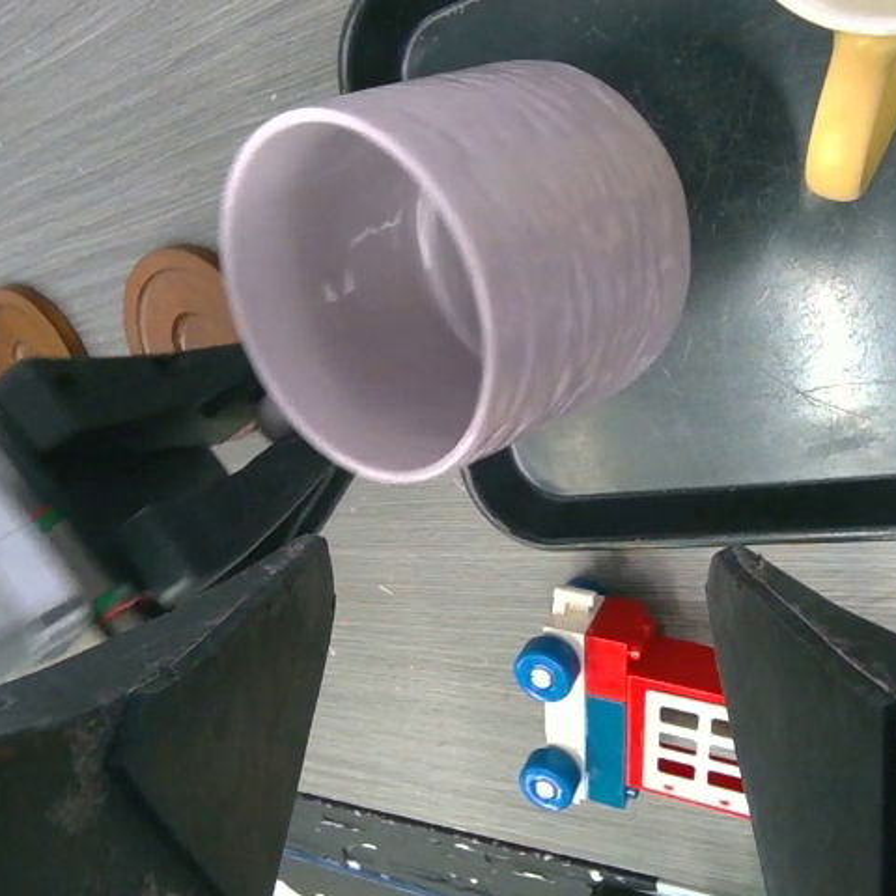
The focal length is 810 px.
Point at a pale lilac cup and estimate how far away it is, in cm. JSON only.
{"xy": [454, 213], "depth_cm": 16.4}
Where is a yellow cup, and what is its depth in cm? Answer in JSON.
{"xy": [893, 38], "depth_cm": 17.5}
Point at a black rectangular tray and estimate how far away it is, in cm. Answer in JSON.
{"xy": [779, 439], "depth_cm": 31.9}
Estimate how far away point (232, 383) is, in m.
0.23
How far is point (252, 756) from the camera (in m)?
0.11
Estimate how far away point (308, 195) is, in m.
0.22
